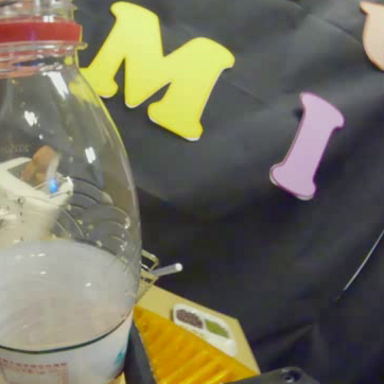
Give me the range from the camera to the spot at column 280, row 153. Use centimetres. 88.6 cm
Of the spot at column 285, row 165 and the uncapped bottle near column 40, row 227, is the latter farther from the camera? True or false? False
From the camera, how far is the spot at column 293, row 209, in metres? 0.918 m
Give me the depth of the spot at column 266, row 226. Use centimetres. 90.9 cm
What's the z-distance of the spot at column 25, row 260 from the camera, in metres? 0.077 m
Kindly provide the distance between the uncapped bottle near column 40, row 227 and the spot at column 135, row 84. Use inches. 31.2 in
